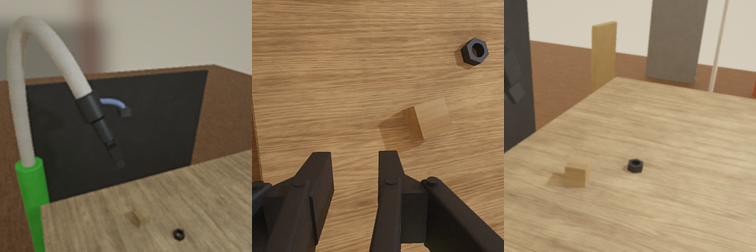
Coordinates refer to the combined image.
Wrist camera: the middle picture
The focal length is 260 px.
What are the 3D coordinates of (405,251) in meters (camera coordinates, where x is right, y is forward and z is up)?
(0.028, 0.271, -0.129)

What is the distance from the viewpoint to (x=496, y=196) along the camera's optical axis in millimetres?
303

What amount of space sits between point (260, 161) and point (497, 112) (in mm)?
261

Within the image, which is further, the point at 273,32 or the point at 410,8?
the point at 410,8

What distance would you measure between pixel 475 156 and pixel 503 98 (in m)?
0.080

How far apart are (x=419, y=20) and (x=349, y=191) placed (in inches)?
7.75

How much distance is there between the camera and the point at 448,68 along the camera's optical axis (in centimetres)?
29.6

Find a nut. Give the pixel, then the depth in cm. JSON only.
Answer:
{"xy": [479, 50], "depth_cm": 30.1}

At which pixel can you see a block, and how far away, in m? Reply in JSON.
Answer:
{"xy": [428, 120], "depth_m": 0.250}

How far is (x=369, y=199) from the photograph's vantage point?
0.868 feet

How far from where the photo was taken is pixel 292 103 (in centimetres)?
25.1

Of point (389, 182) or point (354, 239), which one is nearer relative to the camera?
point (389, 182)

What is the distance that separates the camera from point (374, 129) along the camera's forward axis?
27.0 centimetres

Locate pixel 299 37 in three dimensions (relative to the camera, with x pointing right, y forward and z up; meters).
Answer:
(-0.075, 0.256, 0.085)

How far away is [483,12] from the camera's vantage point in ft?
1.027

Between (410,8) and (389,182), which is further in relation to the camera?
(410,8)

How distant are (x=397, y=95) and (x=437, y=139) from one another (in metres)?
0.066

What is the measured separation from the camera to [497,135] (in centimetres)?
30.8

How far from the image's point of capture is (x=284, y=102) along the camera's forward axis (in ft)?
0.819
